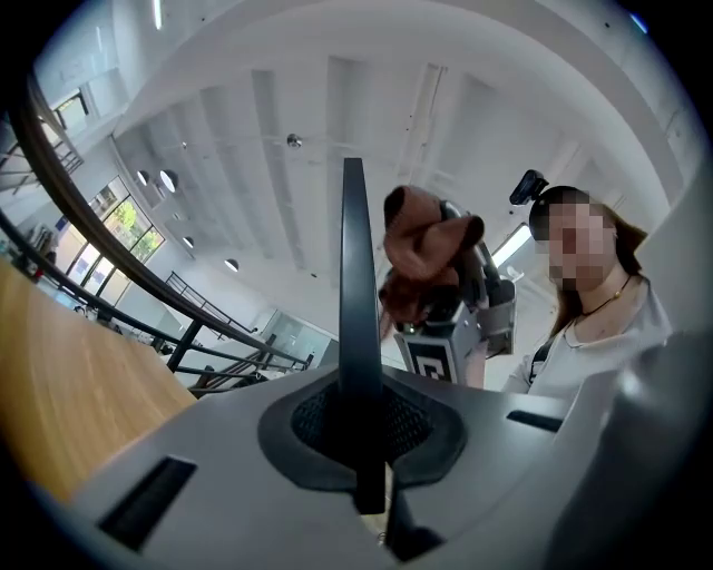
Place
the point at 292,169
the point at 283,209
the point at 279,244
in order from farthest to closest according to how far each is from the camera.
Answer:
the point at 279,244
the point at 283,209
the point at 292,169

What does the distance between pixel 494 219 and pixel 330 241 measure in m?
3.422

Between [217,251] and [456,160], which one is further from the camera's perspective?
[217,251]

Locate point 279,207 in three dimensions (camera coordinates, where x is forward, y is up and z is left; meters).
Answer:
(3.781, 1.871, 1.903)

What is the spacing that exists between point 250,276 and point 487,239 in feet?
22.895

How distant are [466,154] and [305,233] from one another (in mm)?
3775

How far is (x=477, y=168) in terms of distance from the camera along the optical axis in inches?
65.18

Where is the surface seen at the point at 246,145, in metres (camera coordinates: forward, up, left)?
(2.602, 2.920, 2.306)

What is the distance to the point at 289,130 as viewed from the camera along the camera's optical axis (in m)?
2.190

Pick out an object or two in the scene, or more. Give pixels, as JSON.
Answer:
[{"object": "cloth", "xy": [423, 241]}]

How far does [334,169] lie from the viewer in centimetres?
255.4

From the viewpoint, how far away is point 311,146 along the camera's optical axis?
2.327 m

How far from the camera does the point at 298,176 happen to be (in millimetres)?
2919

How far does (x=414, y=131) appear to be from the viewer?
1.605 m

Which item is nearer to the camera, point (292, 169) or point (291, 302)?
point (292, 169)

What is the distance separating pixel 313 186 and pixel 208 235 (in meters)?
5.564

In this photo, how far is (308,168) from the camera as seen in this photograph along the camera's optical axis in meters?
2.704

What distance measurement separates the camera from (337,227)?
3.649 m
